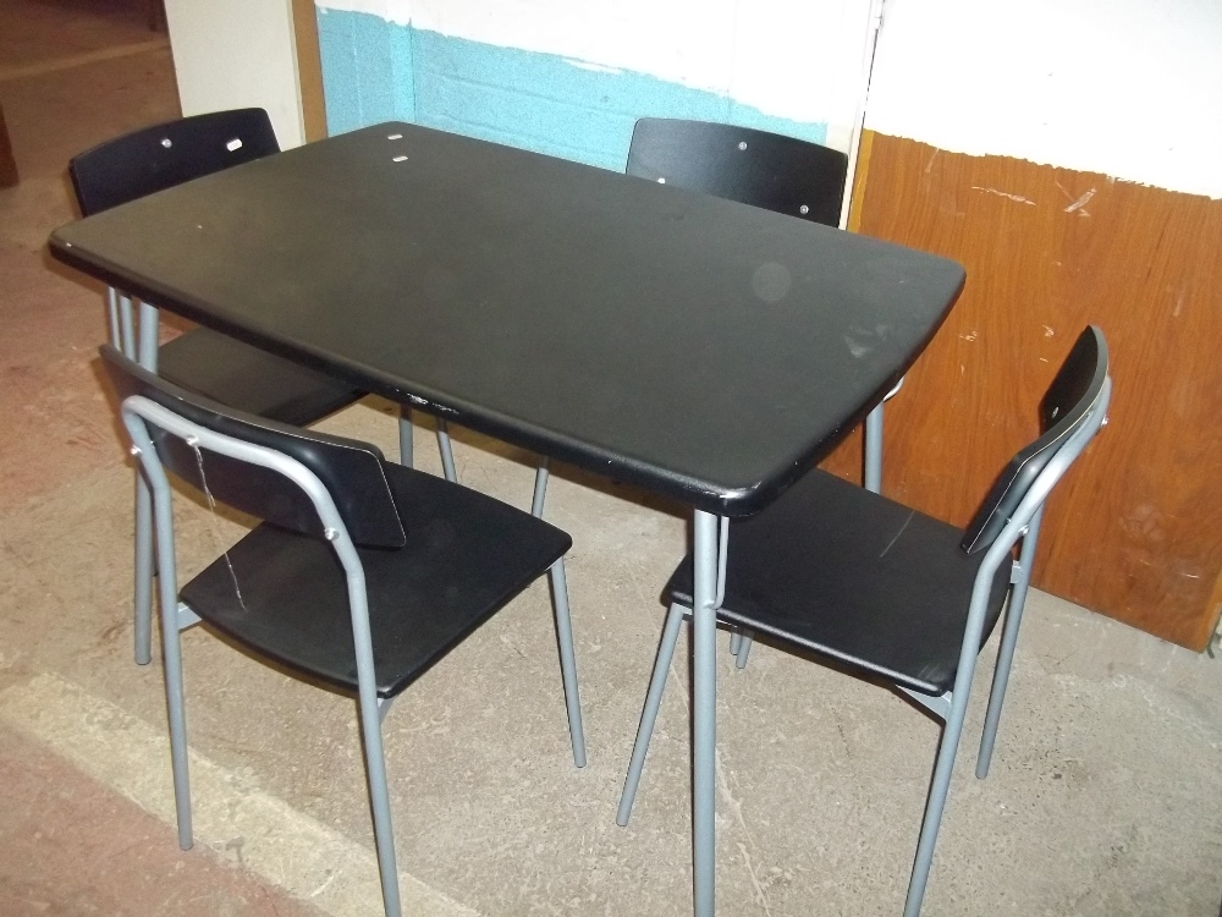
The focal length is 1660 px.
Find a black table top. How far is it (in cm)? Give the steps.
Location: (539, 301)
Edge pixels: (62, 228), (906, 368)
Apparent size = √((906 − 62)² + (368 − 228)²) = 856 px
Real size ≈ 92.0 cm
Depth = focal length × real size ÷ apparent size = 1660 × 92.0 ÷ 856 = 178.4 cm
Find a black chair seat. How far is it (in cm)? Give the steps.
Location: (397, 583)
Edge pixels: (207, 620), (570, 539)
Apparent size = √((570 − 207)² + (620 − 539)²) = 372 px
Real size ≈ 40.2 cm
Depth = focal length × real size ÷ apparent size = 1660 × 40.2 ÷ 372 = 179.4 cm
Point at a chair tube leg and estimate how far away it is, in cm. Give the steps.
Location: (172, 662)
Edge pixels: (161, 486), (183, 849)
Apparent size = √((183 − 161)² + (849 − 486)²) = 364 px
Real size ≈ 40.2 cm
Depth = focal length × real size ÷ apparent size = 1660 × 40.2 ÷ 364 = 183.3 cm
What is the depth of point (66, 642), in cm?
223.9
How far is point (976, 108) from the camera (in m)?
2.12
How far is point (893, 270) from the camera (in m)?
1.86
